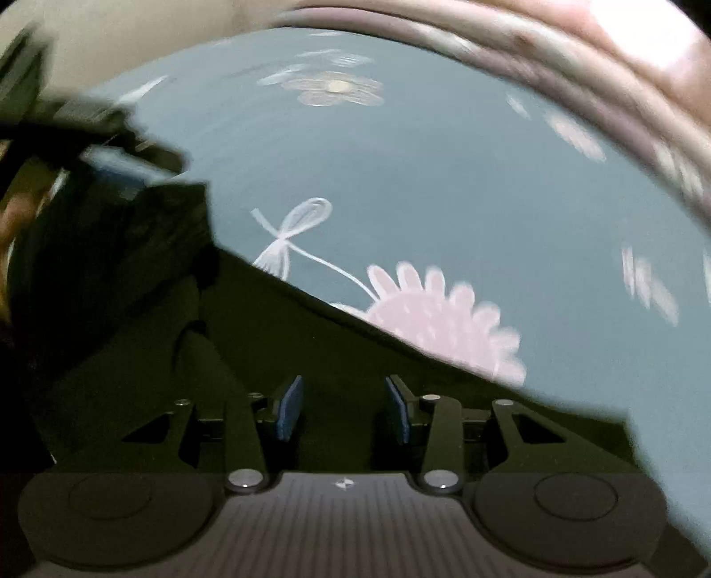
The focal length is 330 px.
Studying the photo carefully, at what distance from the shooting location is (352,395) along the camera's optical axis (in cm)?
17.2

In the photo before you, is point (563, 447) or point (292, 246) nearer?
point (563, 447)

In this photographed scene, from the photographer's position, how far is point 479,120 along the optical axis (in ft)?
1.470

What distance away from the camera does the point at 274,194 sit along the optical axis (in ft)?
1.006

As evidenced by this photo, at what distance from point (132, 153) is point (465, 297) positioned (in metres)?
0.267

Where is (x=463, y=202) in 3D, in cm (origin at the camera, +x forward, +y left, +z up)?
(31.8, -12.3, 10.7)

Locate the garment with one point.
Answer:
(147, 321)

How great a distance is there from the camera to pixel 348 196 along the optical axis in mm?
309

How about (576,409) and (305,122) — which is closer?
(576,409)

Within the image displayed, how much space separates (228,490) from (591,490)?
7.0 centimetres

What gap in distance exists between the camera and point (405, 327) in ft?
0.769

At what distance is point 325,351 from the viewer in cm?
18.9

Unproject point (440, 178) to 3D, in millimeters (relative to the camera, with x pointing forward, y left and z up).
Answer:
(339, -106, 142)

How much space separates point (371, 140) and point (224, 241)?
22.9 centimetres

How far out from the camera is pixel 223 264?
0.221 m

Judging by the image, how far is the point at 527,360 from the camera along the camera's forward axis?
0.729 ft

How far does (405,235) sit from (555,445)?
24.2 cm

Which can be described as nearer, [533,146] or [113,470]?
[113,470]
